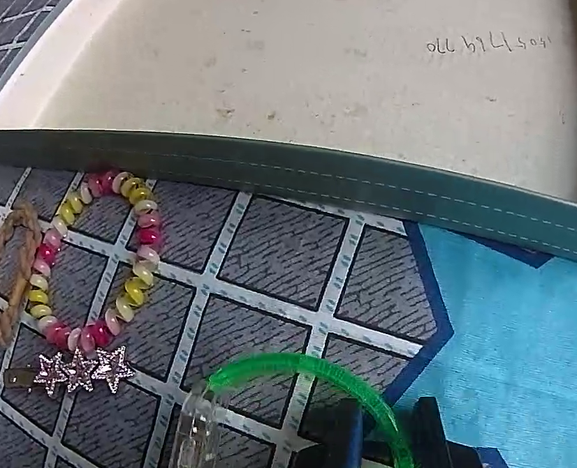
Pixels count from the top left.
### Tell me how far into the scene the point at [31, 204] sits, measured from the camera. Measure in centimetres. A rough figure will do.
Roughly 18cm from the viewpoint.

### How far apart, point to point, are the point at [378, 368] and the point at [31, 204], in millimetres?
Around 174mm, point to point.

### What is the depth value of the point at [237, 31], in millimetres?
That's 193mm.

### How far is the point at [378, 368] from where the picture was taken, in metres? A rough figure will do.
Somewhere near 0.12m.

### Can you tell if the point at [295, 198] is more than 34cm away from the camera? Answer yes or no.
No

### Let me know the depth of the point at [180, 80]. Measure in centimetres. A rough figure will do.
I'd estimate 19cm.

